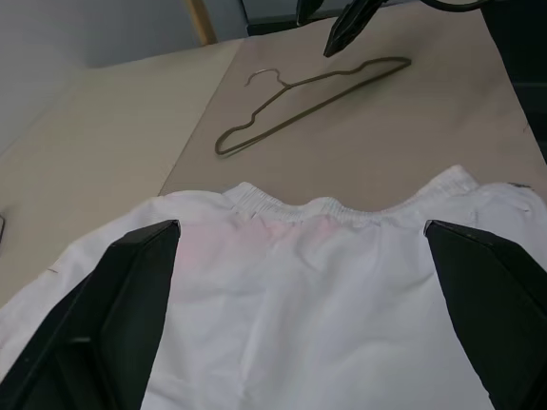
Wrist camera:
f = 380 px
Tell me the distance between the camera and the spot at (146, 146). Measure in centimeters. Just the number. -> 50.7
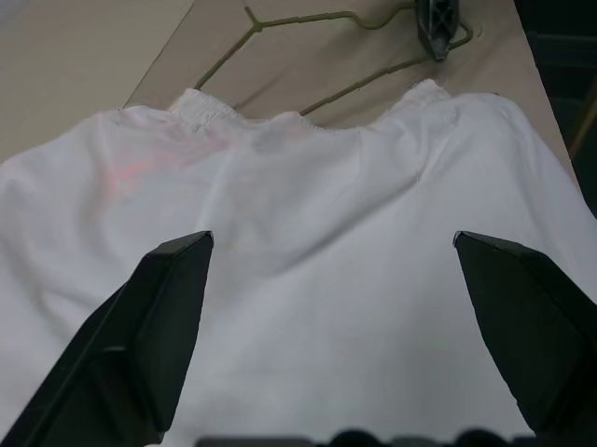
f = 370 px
Tell me the distance between the camera and the spot at (82, 267). Measure in centimeters. Just the number. -> 24.2
